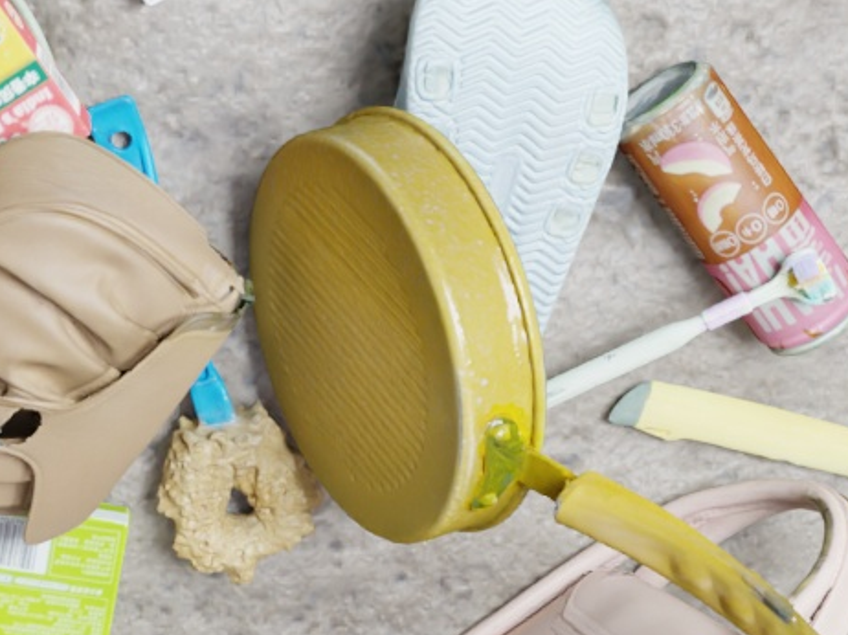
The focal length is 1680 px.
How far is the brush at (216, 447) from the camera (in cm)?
84.0
